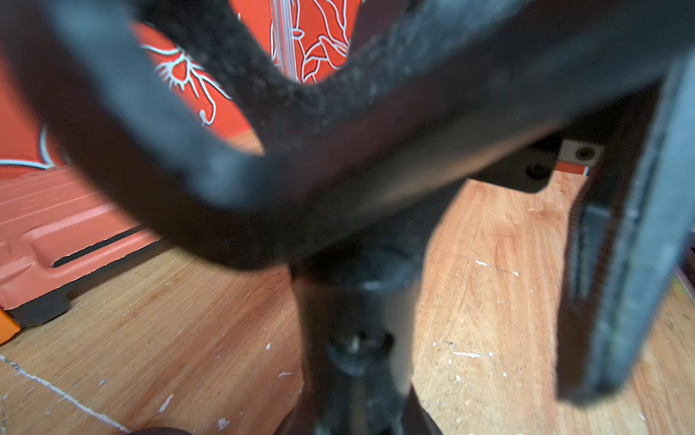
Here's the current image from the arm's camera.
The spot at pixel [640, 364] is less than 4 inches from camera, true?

no

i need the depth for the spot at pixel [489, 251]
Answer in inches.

11.9 inches

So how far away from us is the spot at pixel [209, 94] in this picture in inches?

22.0 inches

